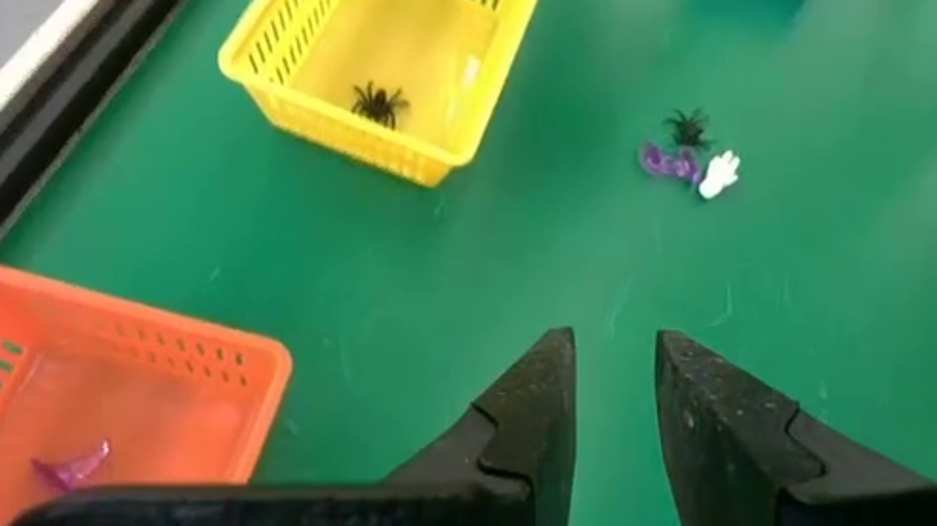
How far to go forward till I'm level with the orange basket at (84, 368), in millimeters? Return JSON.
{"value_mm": 119}

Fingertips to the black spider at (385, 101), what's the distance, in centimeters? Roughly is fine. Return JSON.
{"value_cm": 26}

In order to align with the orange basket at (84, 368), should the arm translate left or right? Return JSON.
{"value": "left"}

